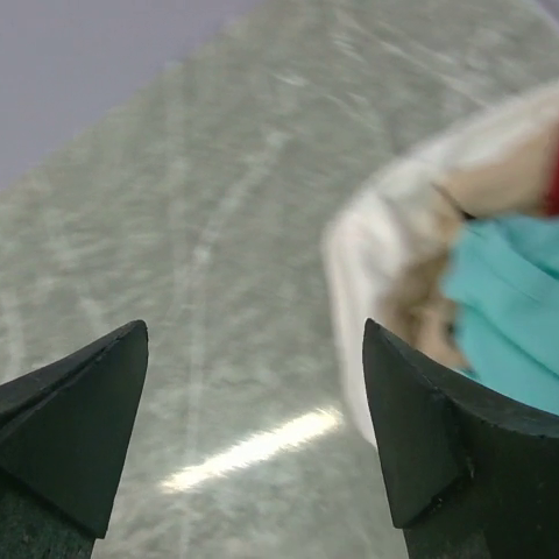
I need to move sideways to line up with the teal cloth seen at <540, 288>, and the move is 14.7cm right.
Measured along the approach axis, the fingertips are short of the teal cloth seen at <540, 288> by 6.8cm.
